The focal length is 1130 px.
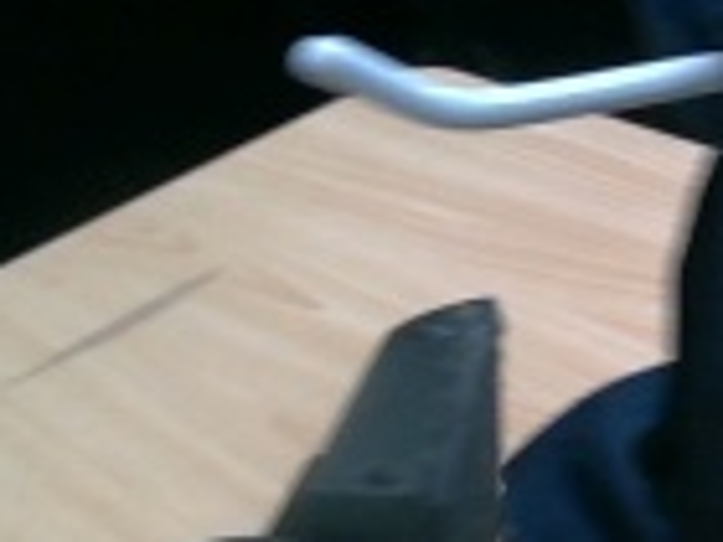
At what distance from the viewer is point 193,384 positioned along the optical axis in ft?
1.346

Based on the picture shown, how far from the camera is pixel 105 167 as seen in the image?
1.323m

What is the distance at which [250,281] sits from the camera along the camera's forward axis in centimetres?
46.0

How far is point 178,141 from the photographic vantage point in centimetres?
137.8

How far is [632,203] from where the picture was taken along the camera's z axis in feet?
1.555

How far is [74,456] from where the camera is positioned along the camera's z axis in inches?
15.21

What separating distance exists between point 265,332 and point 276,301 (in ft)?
0.065

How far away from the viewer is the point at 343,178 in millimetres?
522

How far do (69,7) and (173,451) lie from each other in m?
0.932

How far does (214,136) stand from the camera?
1.411 m

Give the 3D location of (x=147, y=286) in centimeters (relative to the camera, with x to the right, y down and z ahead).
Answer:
(-7.9, 0.7, 46.8)

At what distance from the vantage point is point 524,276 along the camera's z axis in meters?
0.437

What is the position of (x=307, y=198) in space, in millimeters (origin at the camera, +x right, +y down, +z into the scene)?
(-21, -31, 510)

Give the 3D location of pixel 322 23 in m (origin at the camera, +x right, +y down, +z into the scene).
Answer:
(-0.039, -0.305, 1.455)

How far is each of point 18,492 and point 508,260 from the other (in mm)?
191

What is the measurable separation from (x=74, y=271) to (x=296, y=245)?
0.087 m

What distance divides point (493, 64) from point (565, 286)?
1.136 m
